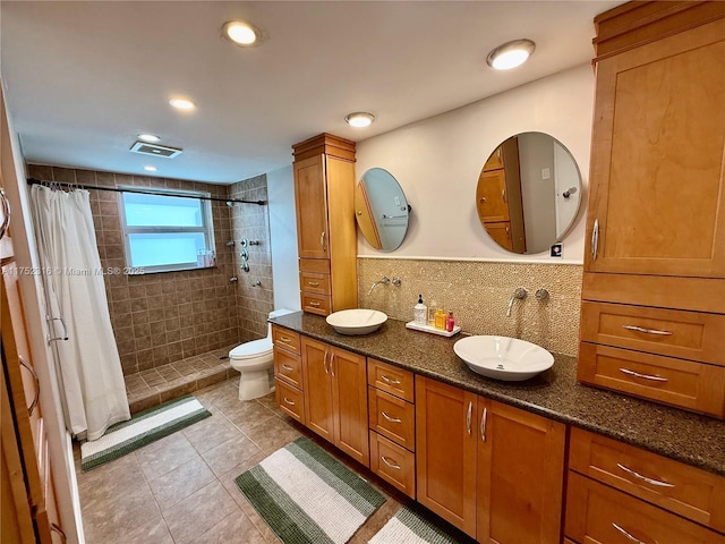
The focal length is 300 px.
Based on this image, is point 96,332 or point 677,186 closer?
point 677,186

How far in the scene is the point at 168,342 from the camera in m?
3.41

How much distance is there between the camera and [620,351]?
1.14m

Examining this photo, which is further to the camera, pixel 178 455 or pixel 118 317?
pixel 118 317

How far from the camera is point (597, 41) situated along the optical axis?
1097 millimetres

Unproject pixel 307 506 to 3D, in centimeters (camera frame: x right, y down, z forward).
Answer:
(-31, 132, 169)

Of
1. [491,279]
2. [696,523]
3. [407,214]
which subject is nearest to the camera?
[696,523]

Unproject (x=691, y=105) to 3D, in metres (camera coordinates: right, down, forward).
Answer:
(1.07, -0.54, 0.97)

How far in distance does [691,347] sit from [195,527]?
2357mm

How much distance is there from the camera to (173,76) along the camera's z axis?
137cm

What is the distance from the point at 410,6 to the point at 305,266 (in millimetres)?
1848

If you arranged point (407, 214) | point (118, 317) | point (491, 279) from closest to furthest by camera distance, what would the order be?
1. point (491, 279)
2. point (407, 214)
3. point (118, 317)

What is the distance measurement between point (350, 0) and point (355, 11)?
51 mm

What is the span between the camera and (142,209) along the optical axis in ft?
10.7

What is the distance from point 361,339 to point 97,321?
88.8 inches

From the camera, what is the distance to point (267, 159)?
276 cm

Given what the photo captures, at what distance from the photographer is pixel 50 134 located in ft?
6.46

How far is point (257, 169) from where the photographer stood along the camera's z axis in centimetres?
312

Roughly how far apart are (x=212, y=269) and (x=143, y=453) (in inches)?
82.0

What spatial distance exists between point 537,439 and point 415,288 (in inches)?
45.7

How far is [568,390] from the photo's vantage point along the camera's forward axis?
47.8 inches

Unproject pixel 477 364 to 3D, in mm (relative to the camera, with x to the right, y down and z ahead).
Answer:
(500, 401, 1302)
